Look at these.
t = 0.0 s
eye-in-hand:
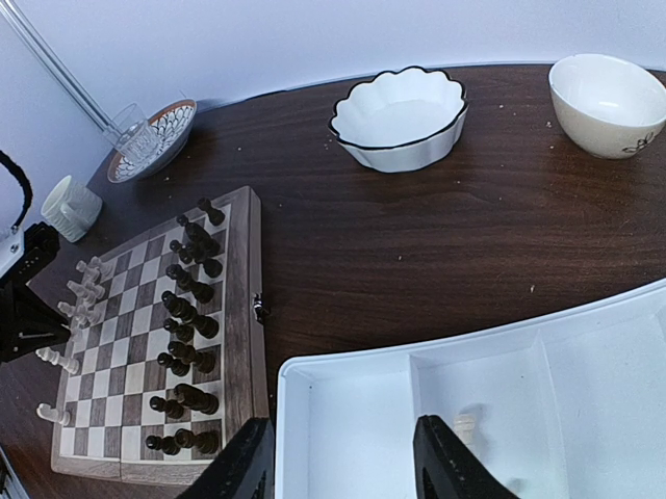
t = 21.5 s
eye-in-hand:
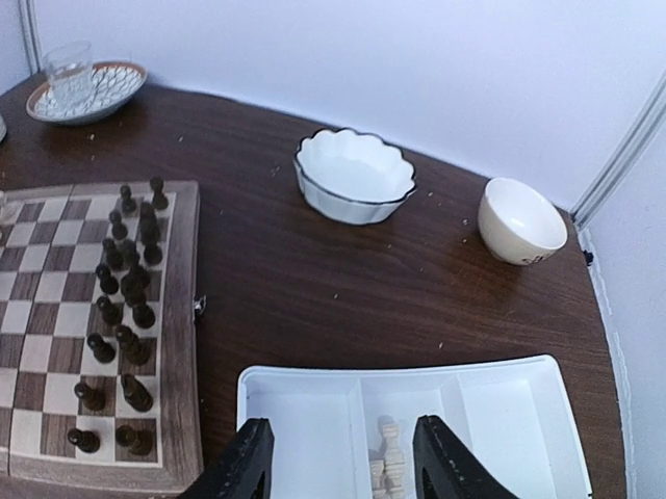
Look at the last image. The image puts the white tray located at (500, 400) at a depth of twenty-seven centimetres.
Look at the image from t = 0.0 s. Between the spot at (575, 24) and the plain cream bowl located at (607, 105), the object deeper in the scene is the spot at (575, 24).
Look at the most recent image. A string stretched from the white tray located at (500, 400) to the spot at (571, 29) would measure forty-eight centimetres.
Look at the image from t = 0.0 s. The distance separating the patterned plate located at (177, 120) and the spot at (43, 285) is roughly forty-two centimetres.
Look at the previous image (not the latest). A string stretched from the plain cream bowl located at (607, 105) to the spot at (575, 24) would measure sixteen centimetres.
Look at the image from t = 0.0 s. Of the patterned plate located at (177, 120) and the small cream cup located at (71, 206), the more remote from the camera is the patterned plate.
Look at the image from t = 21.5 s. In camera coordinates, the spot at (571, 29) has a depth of thirty-five centimetres.
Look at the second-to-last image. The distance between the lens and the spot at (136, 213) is forty-eight centimetres.
